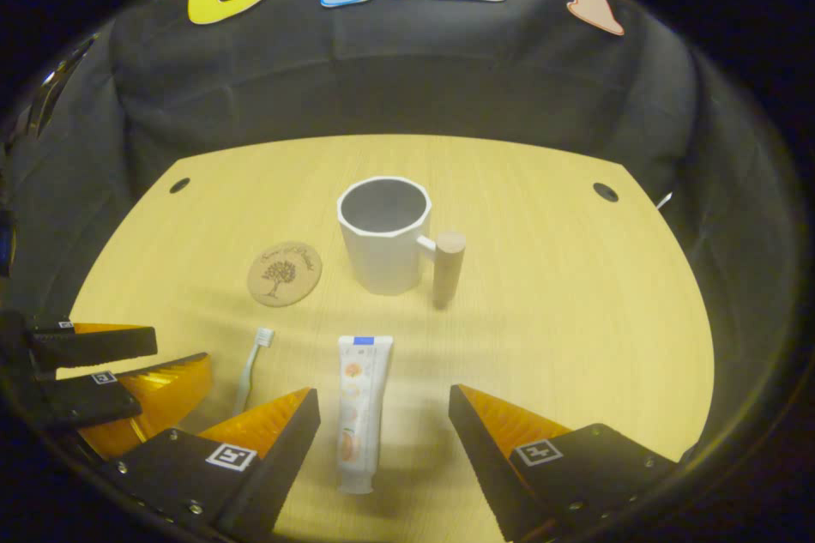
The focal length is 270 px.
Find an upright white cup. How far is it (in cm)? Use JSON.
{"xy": [385, 236], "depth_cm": 19.2}
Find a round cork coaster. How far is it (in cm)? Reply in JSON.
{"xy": [284, 274], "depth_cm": 28.7}
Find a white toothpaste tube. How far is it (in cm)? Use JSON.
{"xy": [360, 409], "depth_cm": 18.6}
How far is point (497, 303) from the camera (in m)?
0.255
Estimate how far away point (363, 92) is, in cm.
41.6
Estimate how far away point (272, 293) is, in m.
0.273
